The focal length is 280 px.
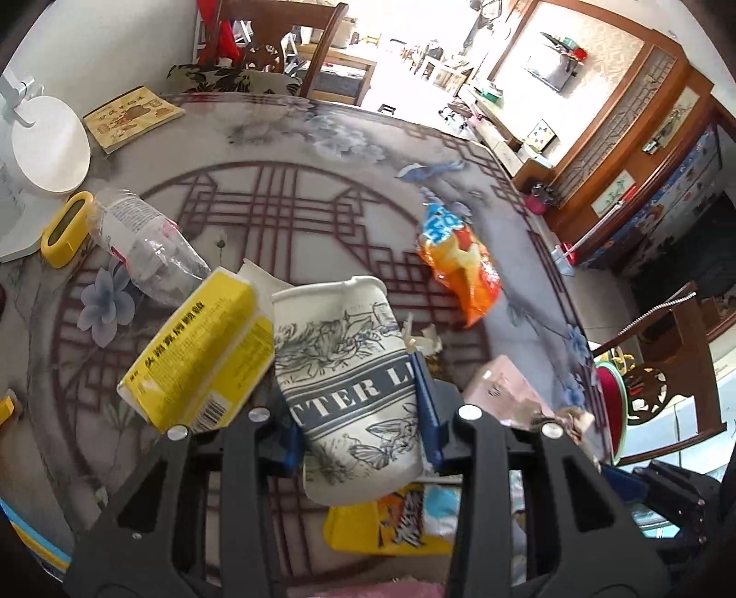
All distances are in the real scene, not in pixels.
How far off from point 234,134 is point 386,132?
0.258 meters

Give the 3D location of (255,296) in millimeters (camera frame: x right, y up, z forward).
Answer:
(-73, -5, 177)

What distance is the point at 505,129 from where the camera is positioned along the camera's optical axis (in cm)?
234.2

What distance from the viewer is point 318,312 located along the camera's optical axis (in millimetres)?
96

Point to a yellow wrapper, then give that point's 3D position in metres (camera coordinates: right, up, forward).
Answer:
(391,520), at (0.015, -0.142, 0.130)

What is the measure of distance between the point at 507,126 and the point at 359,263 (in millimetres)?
3059

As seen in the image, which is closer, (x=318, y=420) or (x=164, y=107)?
(x=318, y=420)

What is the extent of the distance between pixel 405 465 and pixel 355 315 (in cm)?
5.7

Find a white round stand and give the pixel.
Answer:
(46, 147)

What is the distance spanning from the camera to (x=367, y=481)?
3.10 inches

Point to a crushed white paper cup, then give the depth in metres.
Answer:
(349,373), 0.091 metres

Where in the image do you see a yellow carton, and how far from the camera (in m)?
[198, 359], 0.139 m

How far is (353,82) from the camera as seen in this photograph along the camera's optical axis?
1.593 meters

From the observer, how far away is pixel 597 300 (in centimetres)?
191.1

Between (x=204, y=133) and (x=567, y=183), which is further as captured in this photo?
(x=567, y=183)

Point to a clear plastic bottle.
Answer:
[142, 243]

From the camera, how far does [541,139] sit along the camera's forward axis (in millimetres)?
2220

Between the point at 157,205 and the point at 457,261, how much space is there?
312mm

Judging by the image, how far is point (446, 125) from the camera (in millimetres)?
2643

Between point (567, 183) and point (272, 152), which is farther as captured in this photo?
point (567, 183)

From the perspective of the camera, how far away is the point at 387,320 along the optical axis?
109 mm

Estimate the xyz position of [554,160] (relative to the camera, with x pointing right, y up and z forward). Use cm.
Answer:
(185.6, 126.3, 212.9)
